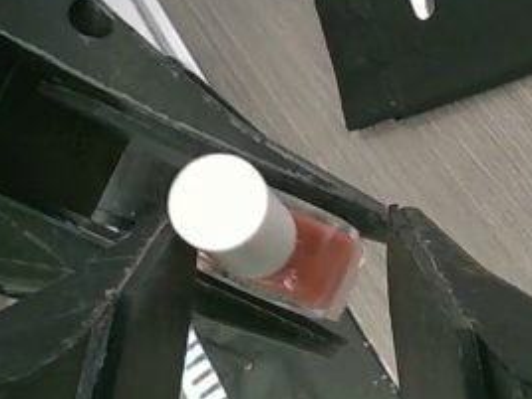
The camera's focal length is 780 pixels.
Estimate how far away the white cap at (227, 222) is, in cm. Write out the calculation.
True size ≈ 1.4 cm
Edge pixels: (200, 250), (266, 184)
Size in the image = √((266 - 200)² + (250 - 184)²) = 93 px
Distance = focal length × true size / size in the image = 780 × 1.4 / 93 = 11.7 cm
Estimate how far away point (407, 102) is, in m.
0.494
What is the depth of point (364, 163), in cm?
51.0
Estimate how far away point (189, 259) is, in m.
0.133
